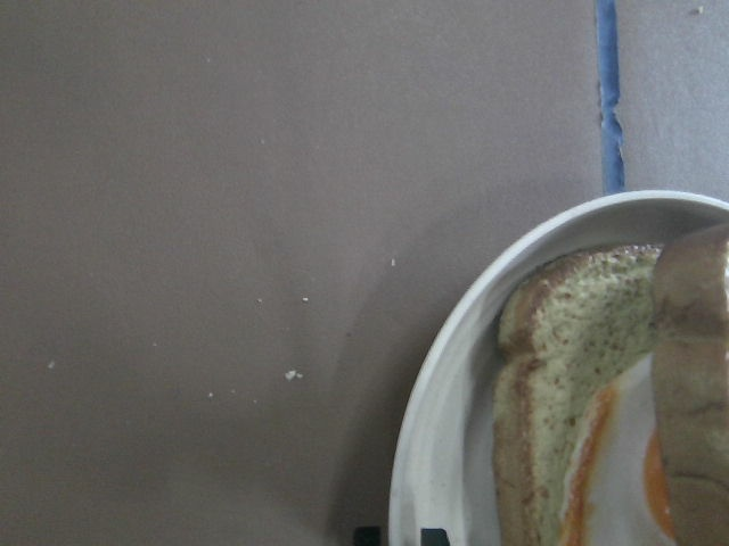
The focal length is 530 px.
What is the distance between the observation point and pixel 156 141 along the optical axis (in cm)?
16.4

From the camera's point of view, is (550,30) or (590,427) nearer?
(590,427)

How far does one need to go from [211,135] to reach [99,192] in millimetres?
38

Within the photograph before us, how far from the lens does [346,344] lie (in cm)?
17.3

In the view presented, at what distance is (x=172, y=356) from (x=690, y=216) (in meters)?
0.185

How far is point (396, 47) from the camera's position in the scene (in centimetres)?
18.8

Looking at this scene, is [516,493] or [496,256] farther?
[496,256]

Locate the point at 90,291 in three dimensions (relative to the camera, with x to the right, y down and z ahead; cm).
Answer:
(-8.1, 0.5, 15.5)

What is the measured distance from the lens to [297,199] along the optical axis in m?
0.174

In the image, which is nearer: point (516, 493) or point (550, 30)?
point (516, 493)

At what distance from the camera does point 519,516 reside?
6.18 inches

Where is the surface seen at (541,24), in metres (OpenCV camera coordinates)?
(0.068, -0.097, 0.204)

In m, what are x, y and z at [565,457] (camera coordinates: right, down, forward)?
(0.060, 0.054, 0.157)

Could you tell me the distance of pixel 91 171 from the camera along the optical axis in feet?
0.520

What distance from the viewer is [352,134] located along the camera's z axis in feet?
0.592

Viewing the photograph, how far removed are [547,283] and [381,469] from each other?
80 millimetres

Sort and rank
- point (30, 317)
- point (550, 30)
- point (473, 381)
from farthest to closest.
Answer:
1. point (550, 30)
2. point (473, 381)
3. point (30, 317)

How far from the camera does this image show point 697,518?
0.418 ft

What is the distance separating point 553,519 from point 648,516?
26 millimetres

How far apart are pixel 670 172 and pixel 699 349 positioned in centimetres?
10.7

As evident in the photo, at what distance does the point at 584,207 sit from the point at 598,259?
0.020 meters

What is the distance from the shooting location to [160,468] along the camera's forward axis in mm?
156

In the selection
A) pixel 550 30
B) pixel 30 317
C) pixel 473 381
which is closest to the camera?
pixel 30 317
